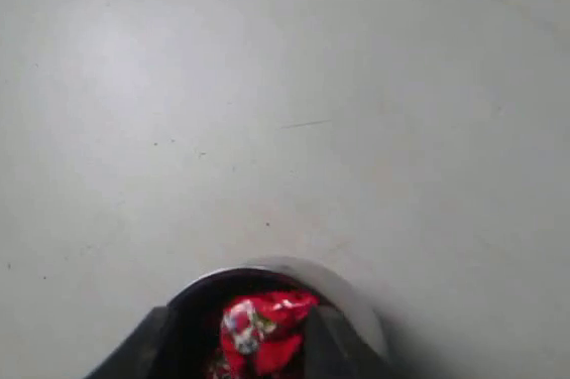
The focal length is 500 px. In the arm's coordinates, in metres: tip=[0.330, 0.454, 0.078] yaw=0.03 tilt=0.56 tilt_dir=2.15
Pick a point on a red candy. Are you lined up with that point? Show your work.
Red candy: pixel (262, 327)
Spot straight below the gripper: (264, 332)
Gap right in the picture ≈ -0.001 m
Gap up in the picture ≈ 0.001 m
Picture right, in the arm's axes = (cos(yaw), sin(yaw)) = (cos(0.03), sin(0.03)) = (1.000, 0.030)
Picture up, in the arm's axes = (-sin(yaw), cos(yaw)) = (-0.030, 1.000)
Move = gap right × picture right + gap up × picture up = -0.001 × (1.000, 0.030) + 0.001 × (-0.030, 1.000) = (-0.001, 0.001) m
Target = tip + move = (0.330, 0.454) + (-0.001, 0.001) = (0.329, 0.455) m
Distance to move = √((-0.001)² + 0.001²) = 0.001 m
Lined up (within 0.02 m)? 0.001 < 0.02, so yes
